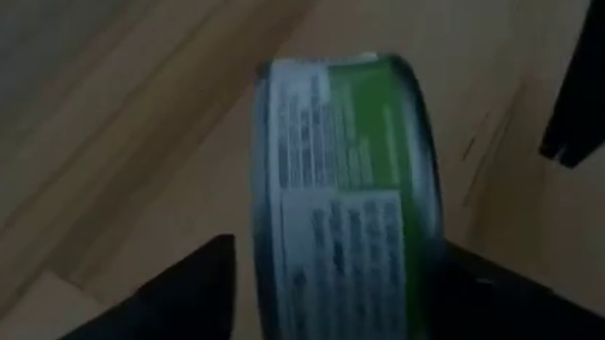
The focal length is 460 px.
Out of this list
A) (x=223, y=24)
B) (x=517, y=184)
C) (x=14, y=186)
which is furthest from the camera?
(x=223, y=24)

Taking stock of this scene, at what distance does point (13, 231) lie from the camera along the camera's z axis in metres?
0.179

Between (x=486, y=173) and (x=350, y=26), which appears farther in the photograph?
(x=350, y=26)

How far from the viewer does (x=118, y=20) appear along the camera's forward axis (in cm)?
25.7

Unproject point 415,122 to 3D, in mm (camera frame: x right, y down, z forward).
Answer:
(21, -9, 87)

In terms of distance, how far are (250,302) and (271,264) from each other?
77 millimetres

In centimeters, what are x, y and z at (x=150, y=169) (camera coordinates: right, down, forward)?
(-6.3, 0.0, 19.1)

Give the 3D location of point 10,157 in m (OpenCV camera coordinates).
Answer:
(-0.132, -0.005, 0.203)

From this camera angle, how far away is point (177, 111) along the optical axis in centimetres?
20.9

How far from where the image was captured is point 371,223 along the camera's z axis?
8.1cm

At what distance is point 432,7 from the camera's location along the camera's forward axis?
23.3 cm

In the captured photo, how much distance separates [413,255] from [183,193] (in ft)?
0.398

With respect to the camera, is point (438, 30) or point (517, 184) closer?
point (517, 184)

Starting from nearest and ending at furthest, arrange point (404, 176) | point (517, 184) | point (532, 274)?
1. point (404, 176)
2. point (532, 274)
3. point (517, 184)

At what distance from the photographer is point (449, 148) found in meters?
0.181

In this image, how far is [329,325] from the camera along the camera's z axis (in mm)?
83

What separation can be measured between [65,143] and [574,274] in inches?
8.17

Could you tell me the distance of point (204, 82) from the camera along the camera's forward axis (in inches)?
8.62

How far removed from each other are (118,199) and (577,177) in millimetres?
175

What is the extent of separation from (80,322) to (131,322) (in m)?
0.110

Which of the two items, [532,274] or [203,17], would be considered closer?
[532,274]

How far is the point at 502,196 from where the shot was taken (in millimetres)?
166

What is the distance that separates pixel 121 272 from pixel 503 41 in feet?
0.628
